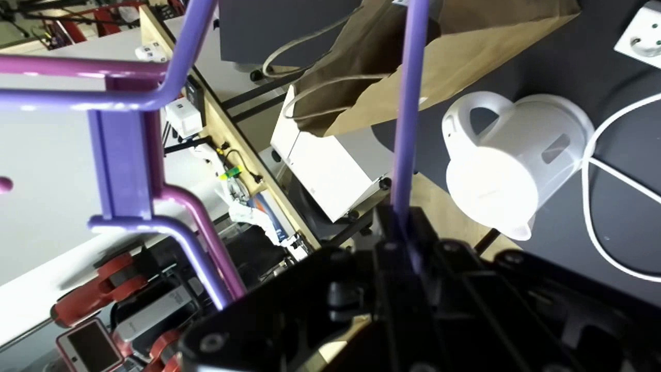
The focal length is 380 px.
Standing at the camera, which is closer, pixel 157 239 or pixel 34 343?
pixel 157 239

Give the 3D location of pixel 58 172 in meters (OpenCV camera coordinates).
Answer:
(-1.255, -0.072, 1.735)

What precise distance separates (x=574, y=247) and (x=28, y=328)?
279.8cm

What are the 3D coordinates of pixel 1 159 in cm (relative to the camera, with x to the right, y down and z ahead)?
(-145.3, -12.6, 166.5)

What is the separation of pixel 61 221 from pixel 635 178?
2003 mm

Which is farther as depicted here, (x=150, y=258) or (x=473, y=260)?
(x=150, y=258)

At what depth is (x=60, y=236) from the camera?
5.483 ft

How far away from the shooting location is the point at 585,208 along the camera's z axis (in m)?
0.58

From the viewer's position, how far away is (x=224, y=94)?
2.11 m

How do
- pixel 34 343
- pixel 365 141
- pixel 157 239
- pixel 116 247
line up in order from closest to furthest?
pixel 365 141 → pixel 116 247 → pixel 157 239 → pixel 34 343

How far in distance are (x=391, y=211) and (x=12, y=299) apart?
223.0cm

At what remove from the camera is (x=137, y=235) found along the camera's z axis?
204.8 cm

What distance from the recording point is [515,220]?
1.580 feet

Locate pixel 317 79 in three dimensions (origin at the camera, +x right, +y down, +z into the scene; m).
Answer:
(-0.021, -0.150, 0.524)

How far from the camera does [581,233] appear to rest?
0.61m

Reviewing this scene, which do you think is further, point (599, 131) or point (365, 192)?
point (365, 192)

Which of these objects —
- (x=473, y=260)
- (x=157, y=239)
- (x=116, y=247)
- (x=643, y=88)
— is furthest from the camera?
(x=157, y=239)

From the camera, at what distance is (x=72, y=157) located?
5.820 feet

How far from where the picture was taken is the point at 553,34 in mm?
503

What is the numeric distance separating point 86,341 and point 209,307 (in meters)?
0.56

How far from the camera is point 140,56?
178.5 centimetres

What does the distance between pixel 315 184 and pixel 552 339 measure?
147.0 centimetres

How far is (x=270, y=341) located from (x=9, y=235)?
2039 mm
